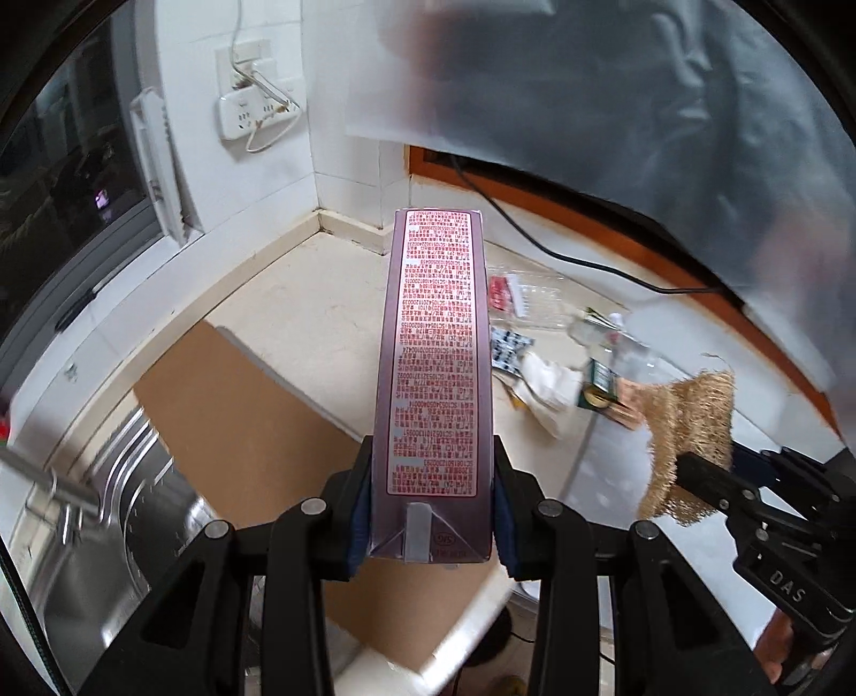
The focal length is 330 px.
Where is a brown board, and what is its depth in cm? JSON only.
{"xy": [252, 407], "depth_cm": 34.0}
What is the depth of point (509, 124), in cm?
26.3
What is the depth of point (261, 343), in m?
0.40
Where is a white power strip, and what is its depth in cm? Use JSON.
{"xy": [257, 115], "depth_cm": 29.9}
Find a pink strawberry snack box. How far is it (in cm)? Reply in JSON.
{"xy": [435, 375], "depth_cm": 10.0}
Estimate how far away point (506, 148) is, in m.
0.28
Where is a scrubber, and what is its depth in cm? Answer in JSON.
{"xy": [690, 434], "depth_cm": 12.3}
